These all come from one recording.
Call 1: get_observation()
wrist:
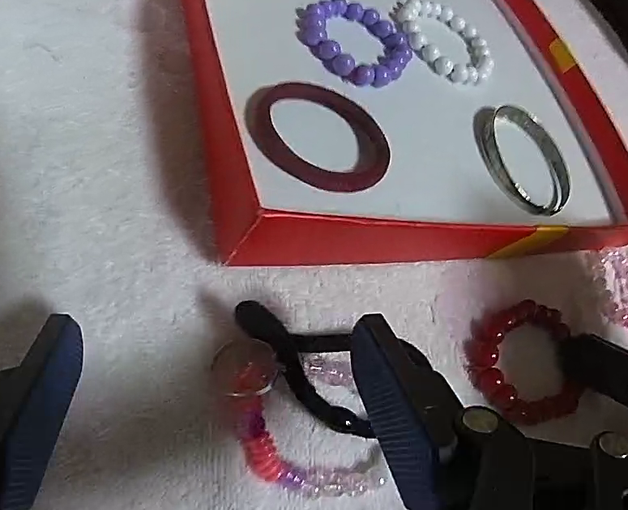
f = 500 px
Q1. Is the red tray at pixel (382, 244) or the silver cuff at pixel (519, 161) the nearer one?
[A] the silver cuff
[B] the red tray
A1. B

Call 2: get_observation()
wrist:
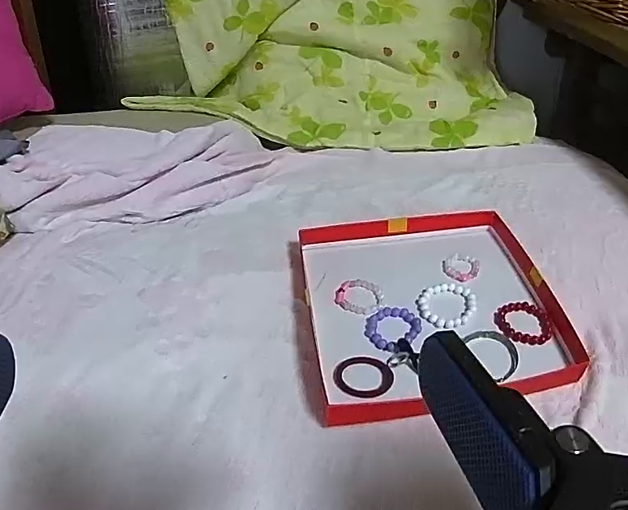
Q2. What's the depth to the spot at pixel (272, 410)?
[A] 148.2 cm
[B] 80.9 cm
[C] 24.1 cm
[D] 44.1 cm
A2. D

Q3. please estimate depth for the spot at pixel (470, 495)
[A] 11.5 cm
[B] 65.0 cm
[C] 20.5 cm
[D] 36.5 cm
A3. D

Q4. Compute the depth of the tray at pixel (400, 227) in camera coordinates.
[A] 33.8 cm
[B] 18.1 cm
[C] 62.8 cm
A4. C

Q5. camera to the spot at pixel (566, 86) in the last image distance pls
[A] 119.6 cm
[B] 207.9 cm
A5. A

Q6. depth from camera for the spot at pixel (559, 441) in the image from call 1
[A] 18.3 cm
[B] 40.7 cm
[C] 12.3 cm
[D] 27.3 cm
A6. A

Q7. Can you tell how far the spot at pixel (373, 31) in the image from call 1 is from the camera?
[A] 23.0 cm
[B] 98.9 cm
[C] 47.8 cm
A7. A

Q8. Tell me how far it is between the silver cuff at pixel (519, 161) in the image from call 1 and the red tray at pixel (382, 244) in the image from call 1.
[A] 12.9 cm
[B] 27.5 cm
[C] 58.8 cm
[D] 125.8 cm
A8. A

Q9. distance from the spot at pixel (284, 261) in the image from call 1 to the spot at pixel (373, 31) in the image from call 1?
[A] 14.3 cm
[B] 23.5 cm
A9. A

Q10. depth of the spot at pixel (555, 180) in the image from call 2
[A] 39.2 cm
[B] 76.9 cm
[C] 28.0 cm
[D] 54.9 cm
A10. B

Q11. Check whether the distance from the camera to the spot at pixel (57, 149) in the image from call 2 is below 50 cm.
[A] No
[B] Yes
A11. A

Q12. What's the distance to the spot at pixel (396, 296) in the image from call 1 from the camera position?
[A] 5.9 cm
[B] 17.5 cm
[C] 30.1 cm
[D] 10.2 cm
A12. B

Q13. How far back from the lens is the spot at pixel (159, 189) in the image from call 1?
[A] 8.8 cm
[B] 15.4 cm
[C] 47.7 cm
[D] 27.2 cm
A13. B

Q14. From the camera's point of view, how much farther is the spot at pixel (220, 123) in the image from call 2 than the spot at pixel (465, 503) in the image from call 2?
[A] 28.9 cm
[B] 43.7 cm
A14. B

